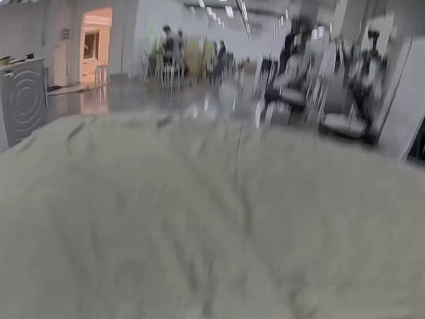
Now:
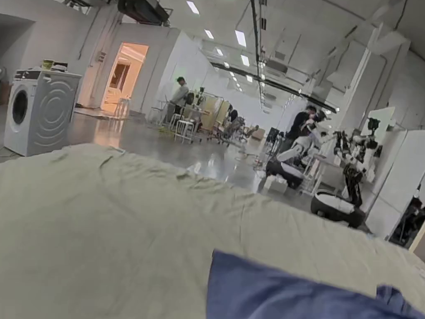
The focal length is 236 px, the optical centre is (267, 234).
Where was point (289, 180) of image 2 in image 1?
[291, 107]
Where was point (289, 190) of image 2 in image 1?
[293, 119]
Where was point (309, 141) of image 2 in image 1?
[305, 61]
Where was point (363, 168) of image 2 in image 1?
[370, 83]
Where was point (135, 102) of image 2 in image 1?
[113, 65]
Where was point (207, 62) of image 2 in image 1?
[180, 6]
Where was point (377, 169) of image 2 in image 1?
[384, 84]
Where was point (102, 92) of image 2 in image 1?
[77, 67]
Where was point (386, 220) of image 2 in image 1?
[400, 138]
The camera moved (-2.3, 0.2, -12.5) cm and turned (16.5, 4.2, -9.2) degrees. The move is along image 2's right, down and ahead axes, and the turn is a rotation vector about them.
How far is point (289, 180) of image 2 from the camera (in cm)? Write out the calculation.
Same point in image 1: (291, 107)
Lens distortion: too large to triangulate
Estimated depth ~ 403.8 cm
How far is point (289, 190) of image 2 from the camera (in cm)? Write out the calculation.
Same point in image 1: (293, 119)
Lens distortion: too large to triangulate
Estimated depth ~ 396.3 cm
